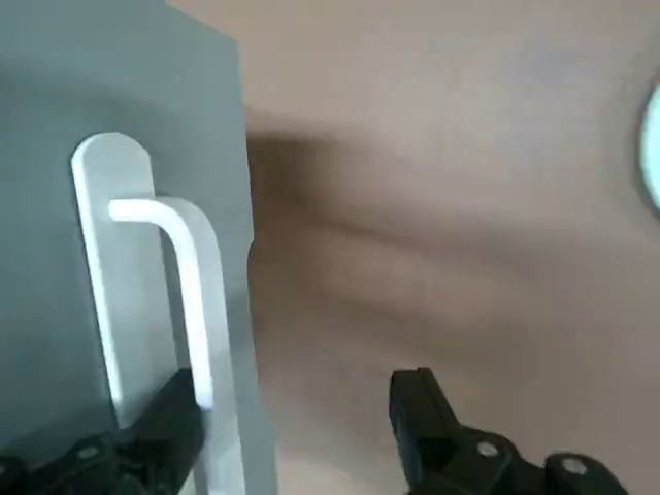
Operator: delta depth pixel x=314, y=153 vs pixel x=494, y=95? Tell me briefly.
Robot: Pixel x=314, y=153 is 0.058 metres farther back.
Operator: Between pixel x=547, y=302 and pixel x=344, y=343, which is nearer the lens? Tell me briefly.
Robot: Pixel x=547, y=302, by the look of it.
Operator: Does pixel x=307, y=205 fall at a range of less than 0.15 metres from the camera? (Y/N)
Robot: N.
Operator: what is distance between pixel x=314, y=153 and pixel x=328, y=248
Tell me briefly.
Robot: I'd say 0.090 metres.
